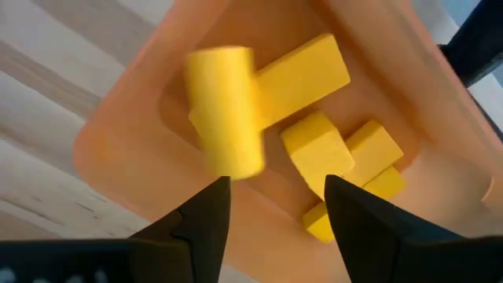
How much up or down, in end-effector terms, separates the jaws' aim from the yellow cylinder at <218, 67>?
1. down by 5 cm 2. up by 5 cm
Answer:
2. up by 5 cm
Could you work out how far sideways the hand needs to shift to line up with the orange bin at <140, 163>?
1. right by 9 cm 2. left by 9 cm
Answer:
2. left by 9 cm
Do we move right or left to line up with the yellow cylinder at <218, 67>?
1. right 2. left
Answer:
2. left
How far should the end effector advance along its axis to be level with the orange bin at <140, 163>? In cm, please. No need to be exact.
Answer:
6 cm.
